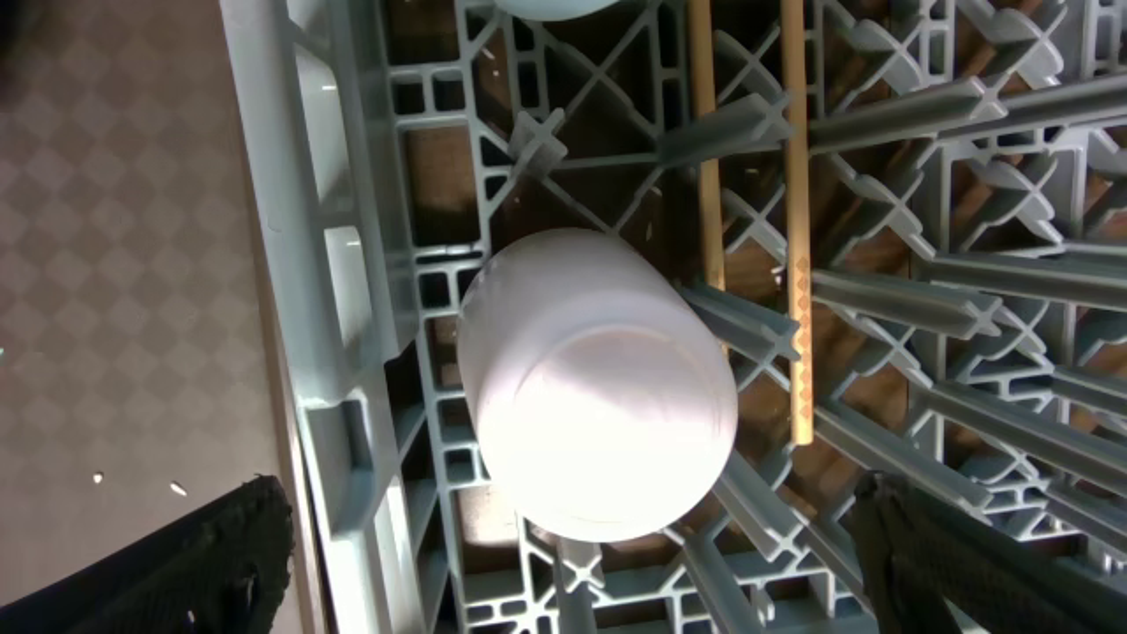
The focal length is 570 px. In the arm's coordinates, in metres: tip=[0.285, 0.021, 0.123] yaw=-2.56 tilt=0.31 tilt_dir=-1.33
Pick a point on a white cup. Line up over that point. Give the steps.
White cup: pixel (596, 372)
Spot straight below the gripper: (545, 465)
Error right in the image ≈ 0.010 m
Error up in the image ≈ 0.019 m
Image right, in the arm's axes = (cos(yaw), sin(yaw)) = (cos(-2.56), sin(-2.56)) = (-0.836, -0.549)
Image up, in the arm's axes = (-sin(yaw), cos(yaw)) = (0.549, -0.836)
Move = error right * image right + error up * image up = 0.010 * (-0.836, -0.549) + 0.019 * (0.549, -0.836) = (0.002, -0.021) m
New position = tip + move = (0.285, 0.021) + (0.002, -0.021) = (0.287, 0.000) m
Length of the move = sqrt(0.002^2 + (-0.021)^2) = 0.021 m
Already lined up (within 0.02 m)? 0.021 >= 0.02, so no
